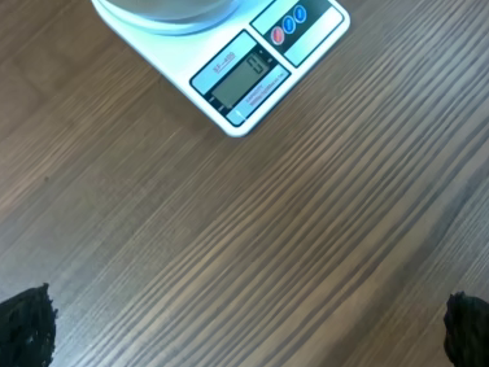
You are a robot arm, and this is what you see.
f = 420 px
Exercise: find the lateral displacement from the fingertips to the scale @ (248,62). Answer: Left: 0.9 centimeters
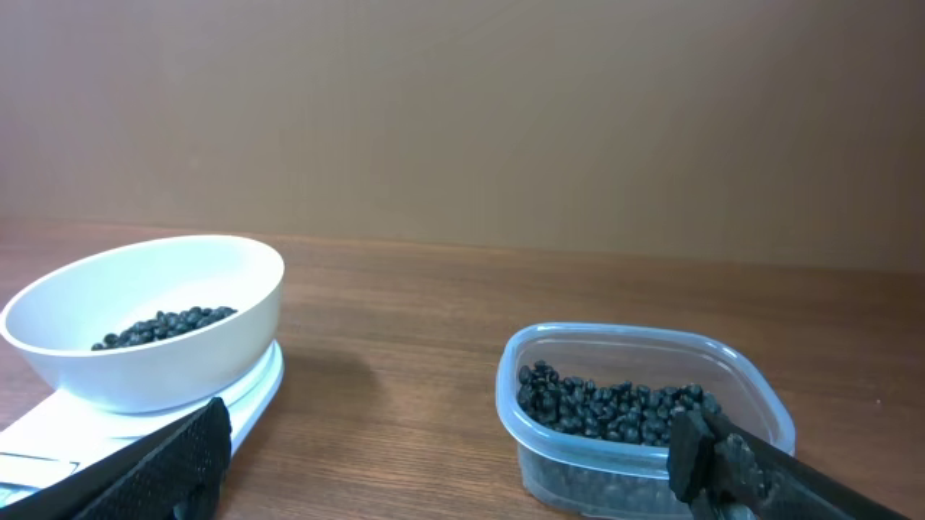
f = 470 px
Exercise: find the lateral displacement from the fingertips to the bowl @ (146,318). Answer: Left: 25.8 centimeters
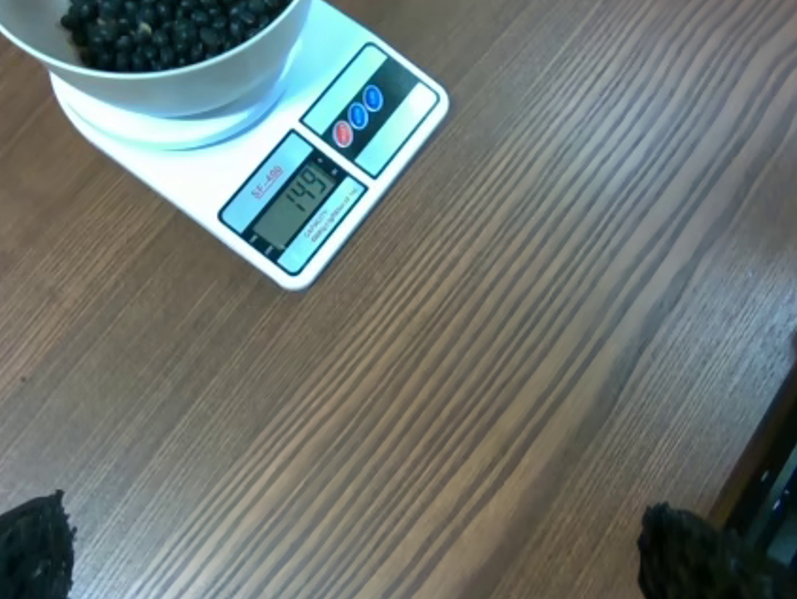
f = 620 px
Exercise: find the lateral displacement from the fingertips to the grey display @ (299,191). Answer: Left: 3.9 centimeters
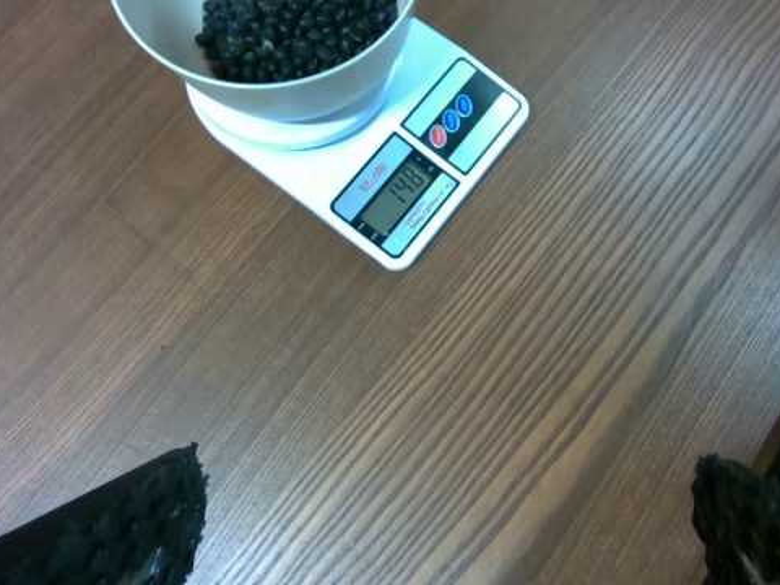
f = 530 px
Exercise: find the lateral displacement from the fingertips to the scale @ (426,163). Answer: Left: 2.3 centimeters
